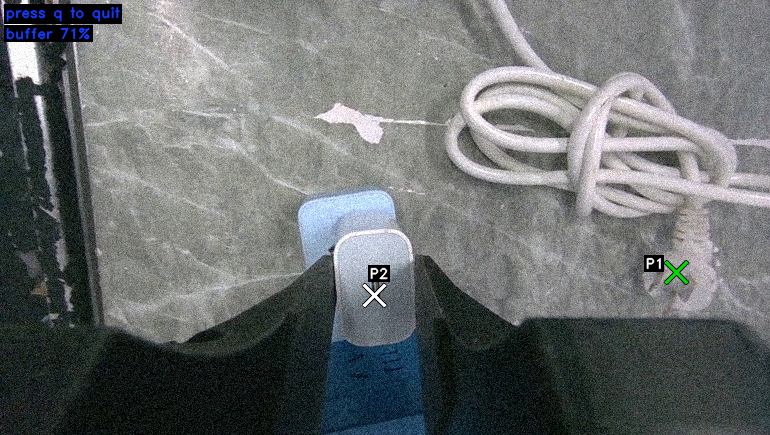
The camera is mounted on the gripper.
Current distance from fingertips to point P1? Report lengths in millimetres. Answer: 172
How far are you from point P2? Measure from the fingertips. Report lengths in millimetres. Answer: 13
